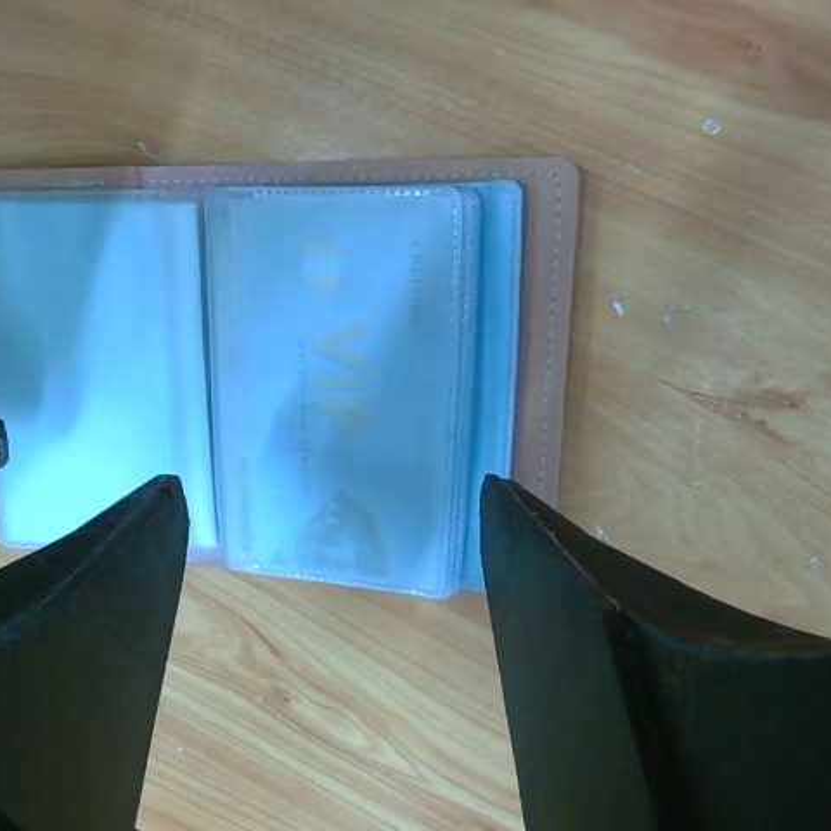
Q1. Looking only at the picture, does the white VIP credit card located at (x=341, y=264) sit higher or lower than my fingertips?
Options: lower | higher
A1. higher

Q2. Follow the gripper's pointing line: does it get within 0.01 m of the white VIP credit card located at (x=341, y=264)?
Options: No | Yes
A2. No

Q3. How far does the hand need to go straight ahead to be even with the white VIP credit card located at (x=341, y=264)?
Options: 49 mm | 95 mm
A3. 49 mm

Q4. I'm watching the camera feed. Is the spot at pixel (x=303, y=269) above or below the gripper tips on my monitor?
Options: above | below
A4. above

